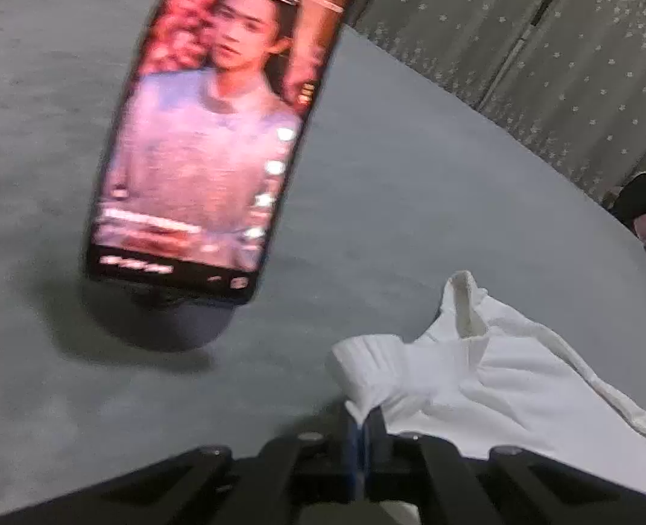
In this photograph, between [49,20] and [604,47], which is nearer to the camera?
[49,20]

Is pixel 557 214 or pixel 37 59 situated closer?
pixel 37 59

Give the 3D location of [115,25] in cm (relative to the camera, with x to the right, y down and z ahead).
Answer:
(-28.2, -32.3, 49.9)

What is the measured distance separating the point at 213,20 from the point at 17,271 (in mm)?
144

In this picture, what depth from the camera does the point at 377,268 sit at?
32.5 centimetres

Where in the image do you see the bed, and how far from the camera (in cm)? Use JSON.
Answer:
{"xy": [422, 185], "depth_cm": 51.0}

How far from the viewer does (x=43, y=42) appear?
38.2 cm

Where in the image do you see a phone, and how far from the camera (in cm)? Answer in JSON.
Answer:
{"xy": [217, 119], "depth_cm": 16.2}

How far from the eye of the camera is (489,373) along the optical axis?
258 mm

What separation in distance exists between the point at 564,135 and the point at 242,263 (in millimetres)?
2386

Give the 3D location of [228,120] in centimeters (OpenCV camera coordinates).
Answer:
(-3.6, -5.4, 16.3)

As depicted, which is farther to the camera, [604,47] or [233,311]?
[604,47]

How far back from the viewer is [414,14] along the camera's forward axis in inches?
84.16

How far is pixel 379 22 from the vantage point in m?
2.219

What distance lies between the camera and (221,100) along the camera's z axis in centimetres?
16.0

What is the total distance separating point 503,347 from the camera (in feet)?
0.940

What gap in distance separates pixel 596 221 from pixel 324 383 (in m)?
1.107

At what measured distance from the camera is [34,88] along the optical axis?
30.6 cm

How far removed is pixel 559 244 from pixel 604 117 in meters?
1.852
